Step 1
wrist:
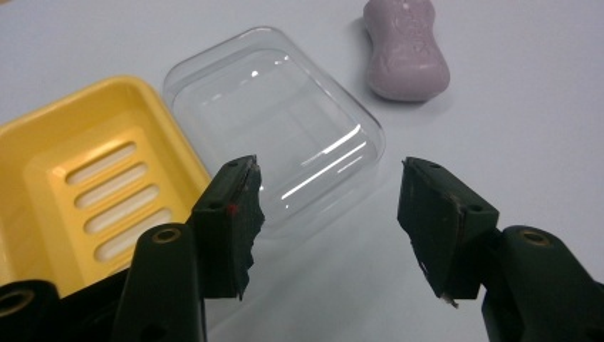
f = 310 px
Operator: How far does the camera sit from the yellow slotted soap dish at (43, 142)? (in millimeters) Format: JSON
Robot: {"answer_mm": 171}
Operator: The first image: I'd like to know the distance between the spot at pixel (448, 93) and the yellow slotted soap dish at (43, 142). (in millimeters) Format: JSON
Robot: {"answer_mm": 251}
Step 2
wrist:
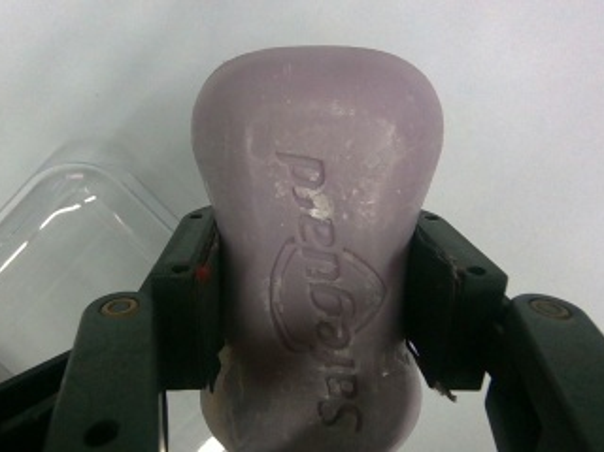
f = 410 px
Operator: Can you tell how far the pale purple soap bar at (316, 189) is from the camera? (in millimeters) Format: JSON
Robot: {"answer_mm": 67}
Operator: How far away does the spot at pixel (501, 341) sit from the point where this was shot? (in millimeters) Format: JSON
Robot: {"answer_mm": 71}
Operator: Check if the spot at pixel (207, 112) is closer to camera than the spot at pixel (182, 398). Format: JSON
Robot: {"answer": true}
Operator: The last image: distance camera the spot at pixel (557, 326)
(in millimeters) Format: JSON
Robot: {"answer_mm": 65}
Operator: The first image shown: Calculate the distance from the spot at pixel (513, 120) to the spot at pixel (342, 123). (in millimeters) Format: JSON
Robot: {"answer_mm": 112}
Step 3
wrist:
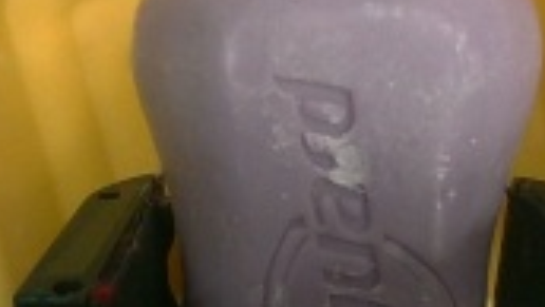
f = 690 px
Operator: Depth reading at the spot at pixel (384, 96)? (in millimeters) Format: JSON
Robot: {"answer_mm": 69}
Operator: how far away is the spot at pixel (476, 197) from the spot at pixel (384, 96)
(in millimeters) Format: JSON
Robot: {"answer_mm": 15}
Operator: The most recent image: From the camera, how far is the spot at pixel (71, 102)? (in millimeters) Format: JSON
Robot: {"answer_mm": 104}
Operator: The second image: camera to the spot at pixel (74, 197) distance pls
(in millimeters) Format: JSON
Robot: {"answer_mm": 155}
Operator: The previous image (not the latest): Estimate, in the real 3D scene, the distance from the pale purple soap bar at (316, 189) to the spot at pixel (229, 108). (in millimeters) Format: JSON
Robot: {"answer_mm": 19}
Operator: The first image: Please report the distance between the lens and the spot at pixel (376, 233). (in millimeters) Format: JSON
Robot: {"answer_mm": 167}
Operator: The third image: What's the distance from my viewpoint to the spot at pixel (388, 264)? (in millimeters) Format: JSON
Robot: {"answer_mm": 71}
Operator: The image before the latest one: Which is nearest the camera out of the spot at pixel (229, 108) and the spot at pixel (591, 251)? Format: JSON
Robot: {"answer": "spot at pixel (229, 108)"}
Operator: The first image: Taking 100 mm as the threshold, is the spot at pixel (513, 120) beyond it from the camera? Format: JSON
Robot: {"answer": true}
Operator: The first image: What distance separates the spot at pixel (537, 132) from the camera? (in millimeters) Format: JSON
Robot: {"answer_mm": 197}
